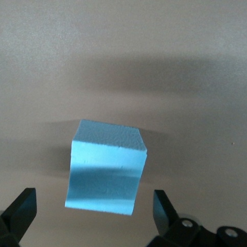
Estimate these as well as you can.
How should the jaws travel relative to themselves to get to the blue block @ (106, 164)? Estimate: 0.009 metres to the right, 0.035 metres up and 0.014 metres back.
